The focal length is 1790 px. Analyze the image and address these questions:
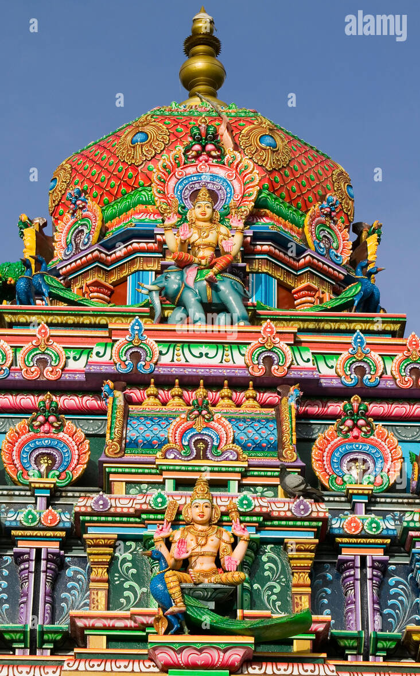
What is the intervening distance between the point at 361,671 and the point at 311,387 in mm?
7308

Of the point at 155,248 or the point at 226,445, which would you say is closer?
the point at 226,445

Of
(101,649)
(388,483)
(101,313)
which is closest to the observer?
(101,649)

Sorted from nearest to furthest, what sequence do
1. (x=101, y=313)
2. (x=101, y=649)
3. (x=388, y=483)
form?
1. (x=101, y=649)
2. (x=388, y=483)
3. (x=101, y=313)

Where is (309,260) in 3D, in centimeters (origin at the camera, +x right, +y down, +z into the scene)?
(209, -163, 3770)

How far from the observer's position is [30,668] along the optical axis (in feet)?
75.5

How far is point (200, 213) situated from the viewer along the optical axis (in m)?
32.9

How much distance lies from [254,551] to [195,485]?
4.08ft

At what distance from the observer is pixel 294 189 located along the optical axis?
39842 mm

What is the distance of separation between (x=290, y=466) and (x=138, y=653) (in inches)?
190

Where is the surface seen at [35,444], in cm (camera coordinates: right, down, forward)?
(-269, 165, 2770)

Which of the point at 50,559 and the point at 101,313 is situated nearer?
the point at 50,559

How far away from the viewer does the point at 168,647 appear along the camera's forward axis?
2278 centimetres

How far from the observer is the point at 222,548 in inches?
963

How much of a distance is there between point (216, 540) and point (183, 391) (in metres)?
5.53

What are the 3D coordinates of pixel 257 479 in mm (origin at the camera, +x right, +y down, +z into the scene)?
(701, 2095, 26549)

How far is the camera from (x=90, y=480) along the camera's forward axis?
2790cm

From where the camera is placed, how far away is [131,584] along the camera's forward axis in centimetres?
2538

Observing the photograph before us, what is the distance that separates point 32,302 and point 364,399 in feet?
24.9

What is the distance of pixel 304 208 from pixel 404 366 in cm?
1030

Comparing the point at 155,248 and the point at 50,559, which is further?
the point at 155,248

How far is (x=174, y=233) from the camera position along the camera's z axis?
32.8 metres

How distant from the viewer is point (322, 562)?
26.2 meters
